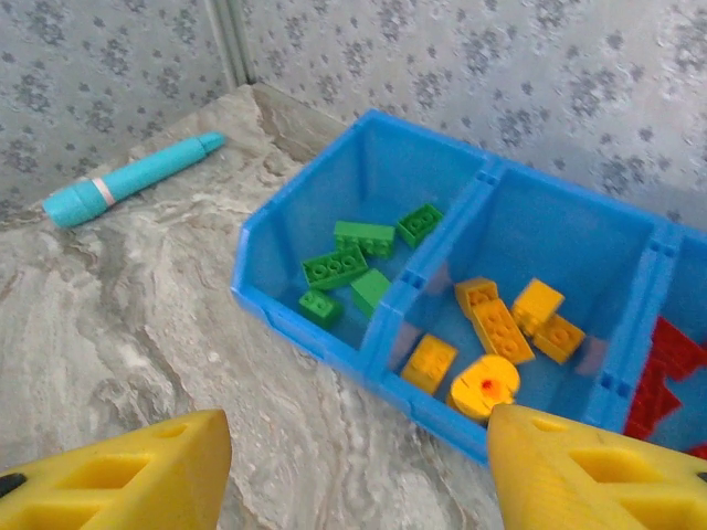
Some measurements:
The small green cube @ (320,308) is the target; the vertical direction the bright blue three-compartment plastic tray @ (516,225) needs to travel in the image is down.
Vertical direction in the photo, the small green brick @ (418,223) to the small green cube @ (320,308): down.
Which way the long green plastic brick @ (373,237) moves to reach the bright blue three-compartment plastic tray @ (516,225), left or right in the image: right.
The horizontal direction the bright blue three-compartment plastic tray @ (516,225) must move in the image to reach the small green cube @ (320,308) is left.
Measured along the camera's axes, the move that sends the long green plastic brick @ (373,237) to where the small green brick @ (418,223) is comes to 5.1cm right, 1.8cm up and 2.7cm forward.
